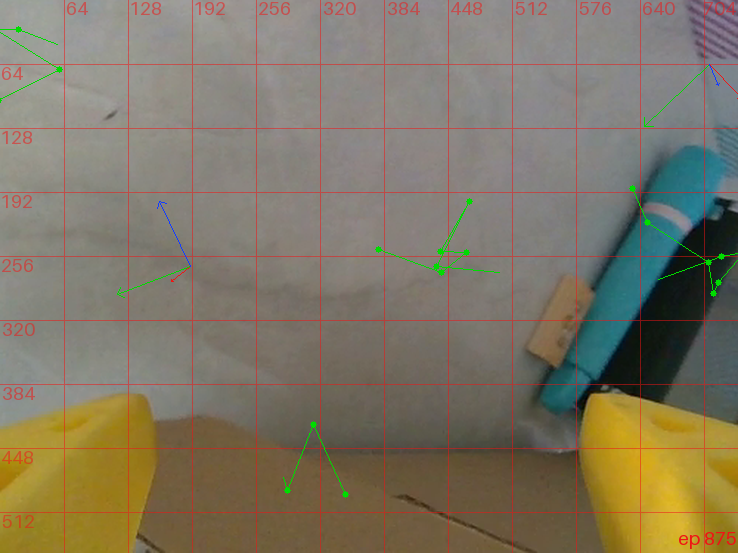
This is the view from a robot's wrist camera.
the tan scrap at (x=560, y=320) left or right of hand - right
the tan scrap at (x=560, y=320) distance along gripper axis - 26.1 centimeters
